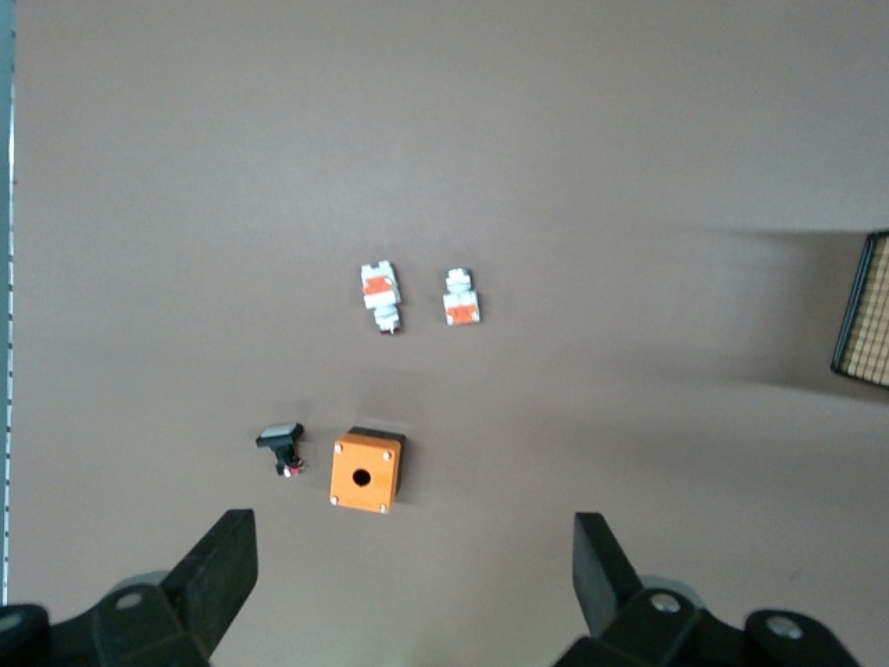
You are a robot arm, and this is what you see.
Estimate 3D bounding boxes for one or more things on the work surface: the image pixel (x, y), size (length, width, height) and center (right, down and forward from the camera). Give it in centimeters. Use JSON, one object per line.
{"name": "white orange plastic connector", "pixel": [381, 295], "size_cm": [8.3, 3.9, 2.7], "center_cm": [-7.3, -4.3, 64.5]}
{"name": "orange box", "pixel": [366, 471], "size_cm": [8.6, 7.8, 6.2], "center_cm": [-8.8, 16.0, 65.3]}

